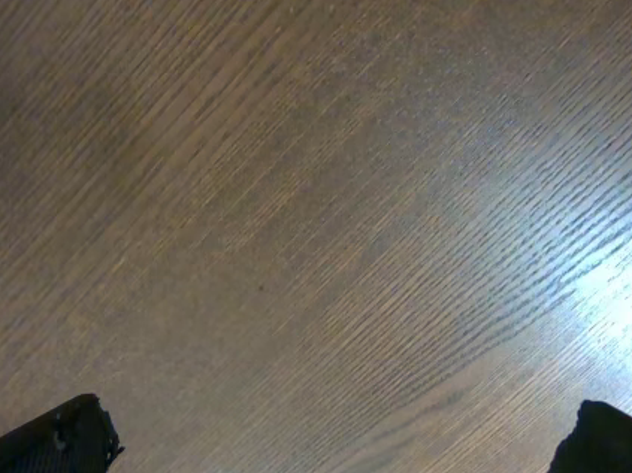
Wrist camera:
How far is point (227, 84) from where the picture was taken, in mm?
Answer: approximately 205 mm
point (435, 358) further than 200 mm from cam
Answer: yes
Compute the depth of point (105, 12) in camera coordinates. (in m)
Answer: approximately 0.198 m
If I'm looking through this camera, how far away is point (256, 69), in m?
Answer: approximately 0.204 m
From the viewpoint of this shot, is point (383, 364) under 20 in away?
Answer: yes
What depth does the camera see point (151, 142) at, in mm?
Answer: approximately 210 mm
